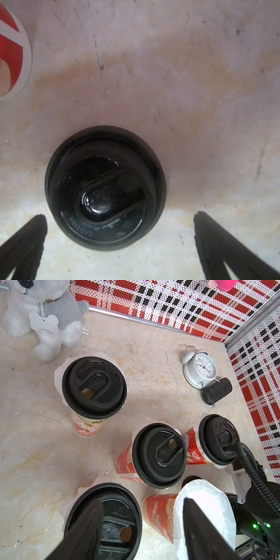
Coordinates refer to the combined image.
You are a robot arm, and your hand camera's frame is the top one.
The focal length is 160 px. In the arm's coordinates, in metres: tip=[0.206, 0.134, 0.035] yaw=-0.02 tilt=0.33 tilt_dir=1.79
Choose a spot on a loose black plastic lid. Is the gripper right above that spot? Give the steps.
Loose black plastic lid: pixel (105, 188)
Where the gripper would land: (121, 215)
Error right in the picture ≈ -0.010 m
Error up in the picture ≈ 0.017 m
Picture right, in the arm's axes = (cos(yaw), sin(yaw)) = (cos(-0.02), sin(-0.02)) = (1.000, -0.020)
Picture up, in the arm's axes = (-sin(yaw), cos(yaw)) = (0.020, 1.000)
Move = error right × picture right + error up × picture up = -0.010 × (1.000, -0.020) + 0.017 × (0.020, 1.000) = (-0.010, 0.017) m
Goal = tip + move = (0.206, 0.134) + (-0.010, 0.017) = (0.196, 0.151) m
Distance to move = √((-0.010)² + 0.017²) = 0.01972 m
Lined up (within 0.02 m)? 0.01972 < 0.02, so yes
